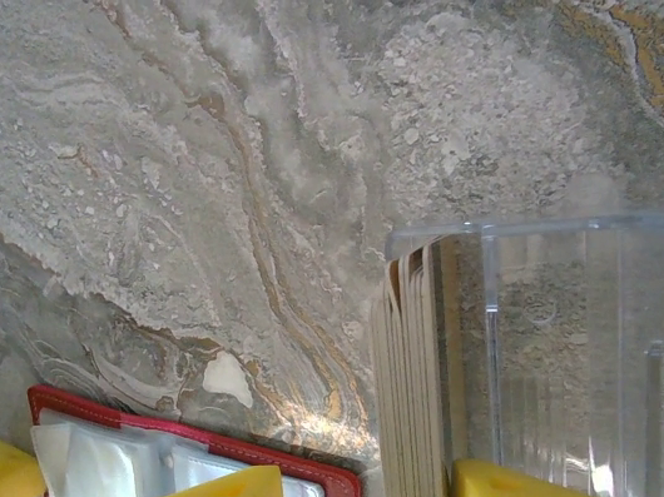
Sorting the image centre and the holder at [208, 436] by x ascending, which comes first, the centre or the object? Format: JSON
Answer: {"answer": "the object"}
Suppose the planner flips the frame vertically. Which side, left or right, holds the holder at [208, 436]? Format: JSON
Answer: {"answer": "left"}
